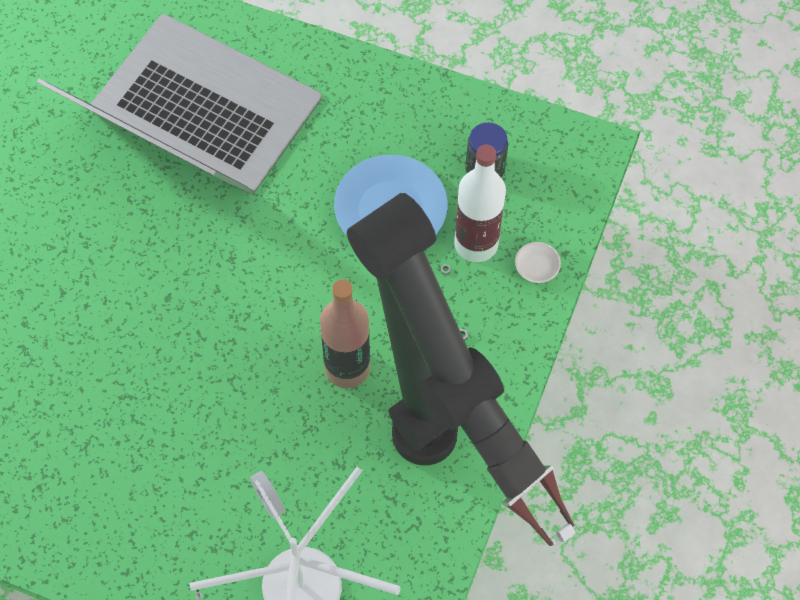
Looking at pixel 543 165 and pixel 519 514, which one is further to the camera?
pixel 543 165

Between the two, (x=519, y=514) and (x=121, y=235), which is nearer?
(x=519, y=514)

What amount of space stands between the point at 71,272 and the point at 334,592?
28.41 inches

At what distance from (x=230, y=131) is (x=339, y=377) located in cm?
52.5

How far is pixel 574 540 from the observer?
10.346 ft

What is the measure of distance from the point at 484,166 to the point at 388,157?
13.70 inches

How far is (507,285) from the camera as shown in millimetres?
2621

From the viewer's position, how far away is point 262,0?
3.724 metres

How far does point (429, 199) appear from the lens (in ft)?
8.794

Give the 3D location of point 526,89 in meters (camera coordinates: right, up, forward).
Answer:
(0.297, 0.495, 3.619)

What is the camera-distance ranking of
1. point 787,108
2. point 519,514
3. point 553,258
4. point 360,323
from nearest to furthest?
point 519,514
point 360,323
point 553,258
point 787,108

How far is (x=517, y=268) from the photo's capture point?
8.581 feet

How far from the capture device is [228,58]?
9.186 feet

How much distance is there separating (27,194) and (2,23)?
1.214ft

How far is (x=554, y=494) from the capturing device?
2.177 metres

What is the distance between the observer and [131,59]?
2.798 meters

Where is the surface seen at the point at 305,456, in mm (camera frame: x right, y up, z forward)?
(-153, -253, 2487)
